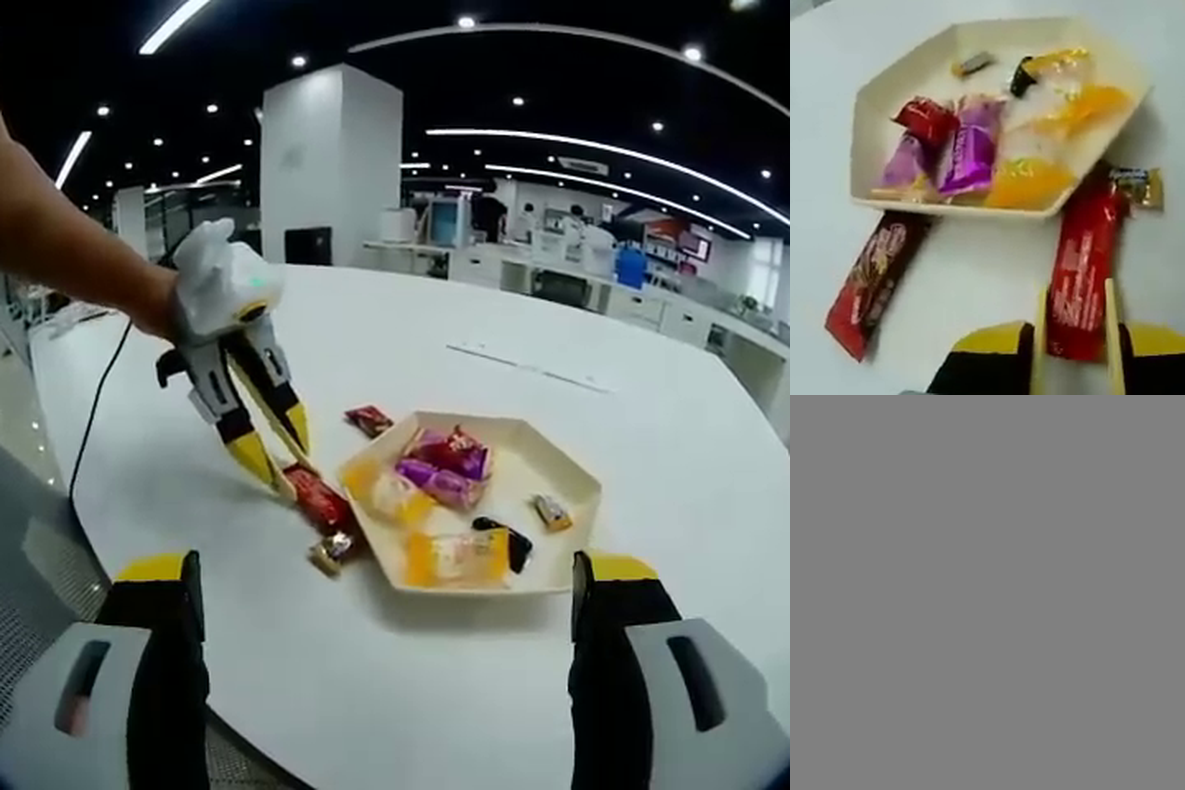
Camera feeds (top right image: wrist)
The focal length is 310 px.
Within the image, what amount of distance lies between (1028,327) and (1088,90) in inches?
5.97

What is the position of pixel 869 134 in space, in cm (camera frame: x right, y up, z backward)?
(-9.2, 4.5, -22.0)

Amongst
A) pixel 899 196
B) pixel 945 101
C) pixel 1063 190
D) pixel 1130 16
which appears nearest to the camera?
pixel 1063 190

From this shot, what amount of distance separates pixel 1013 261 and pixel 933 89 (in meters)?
0.169

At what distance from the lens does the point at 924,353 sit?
0.479 ft

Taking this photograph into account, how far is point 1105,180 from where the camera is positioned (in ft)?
0.539

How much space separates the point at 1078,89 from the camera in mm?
188

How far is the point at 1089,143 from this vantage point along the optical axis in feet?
0.578

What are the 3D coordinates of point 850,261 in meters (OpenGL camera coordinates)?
(-0.093, -0.041, -0.187)

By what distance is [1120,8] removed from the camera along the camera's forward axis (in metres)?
0.298

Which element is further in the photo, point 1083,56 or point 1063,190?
point 1083,56

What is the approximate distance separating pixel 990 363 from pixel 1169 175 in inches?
6.03

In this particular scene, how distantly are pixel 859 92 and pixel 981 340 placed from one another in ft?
0.712

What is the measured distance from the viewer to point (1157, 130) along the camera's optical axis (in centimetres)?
18.6

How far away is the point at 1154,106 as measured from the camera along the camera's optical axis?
198mm

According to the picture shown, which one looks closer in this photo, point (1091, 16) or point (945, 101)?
point (945, 101)

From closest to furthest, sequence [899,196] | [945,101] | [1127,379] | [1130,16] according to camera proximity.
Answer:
[1127,379] → [899,196] → [945,101] → [1130,16]

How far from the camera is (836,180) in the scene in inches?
9.13

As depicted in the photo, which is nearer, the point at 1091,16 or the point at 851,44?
the point at 1091,16

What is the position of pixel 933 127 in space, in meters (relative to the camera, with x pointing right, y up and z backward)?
(-0.034, 0.041, -0.181)

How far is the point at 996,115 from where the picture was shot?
0.670ft
